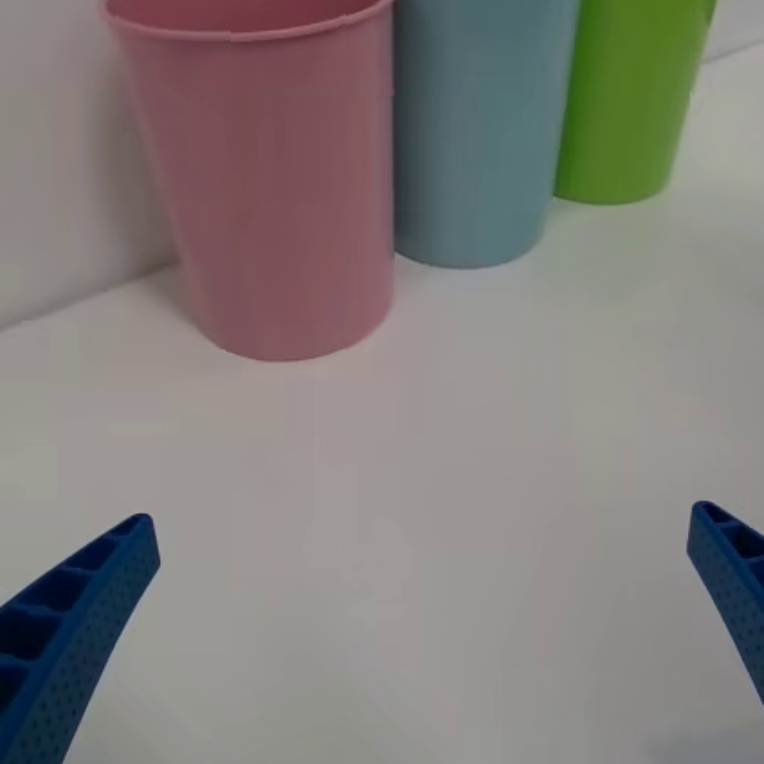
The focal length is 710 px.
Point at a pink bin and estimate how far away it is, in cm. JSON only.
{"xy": [265, 119], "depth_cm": 37.6}
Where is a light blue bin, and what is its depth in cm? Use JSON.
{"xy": [485, 40], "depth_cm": 45.2}
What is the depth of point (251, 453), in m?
0.43
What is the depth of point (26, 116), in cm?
45.4
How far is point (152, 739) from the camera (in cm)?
30.8
